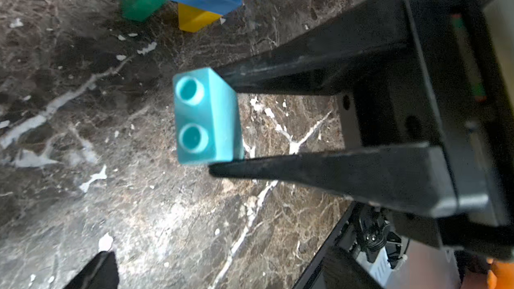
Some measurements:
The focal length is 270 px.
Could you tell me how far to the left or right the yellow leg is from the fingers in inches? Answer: 0.7 inches left
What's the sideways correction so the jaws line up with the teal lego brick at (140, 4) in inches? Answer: 1.9 inches left
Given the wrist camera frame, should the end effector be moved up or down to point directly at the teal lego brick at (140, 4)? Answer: up
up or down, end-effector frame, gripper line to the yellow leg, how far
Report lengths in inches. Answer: 1.9 inches up
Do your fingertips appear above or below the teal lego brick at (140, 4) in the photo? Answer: below
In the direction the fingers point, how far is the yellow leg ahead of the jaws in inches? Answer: 6.1 inches
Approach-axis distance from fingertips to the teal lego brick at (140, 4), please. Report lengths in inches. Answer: 4.9 inches
